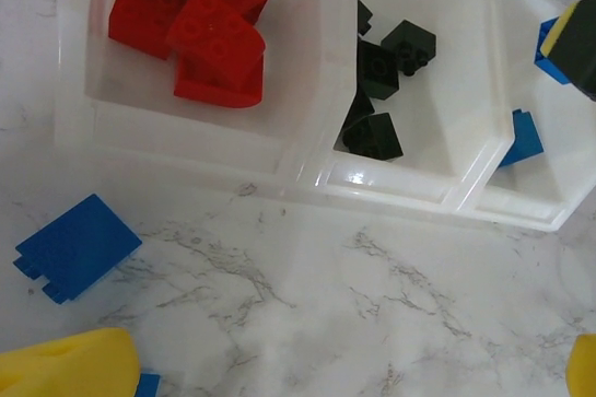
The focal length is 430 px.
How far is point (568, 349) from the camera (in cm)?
38.9
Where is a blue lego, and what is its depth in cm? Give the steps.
Location: (80, 246)
Edges: (53, 221), (98, 279)
Apparent size = √((98 − 53)² + (279 − 221)²) = 73 px
Real size ≈ 3.2 cm
Depth = focal length × real size / apparent size = 430 × 3.2 / 73 = 18.8 cm
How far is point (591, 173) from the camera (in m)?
0.34
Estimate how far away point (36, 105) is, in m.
0.22
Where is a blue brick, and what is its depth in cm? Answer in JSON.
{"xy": [527, 146], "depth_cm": 36.5}
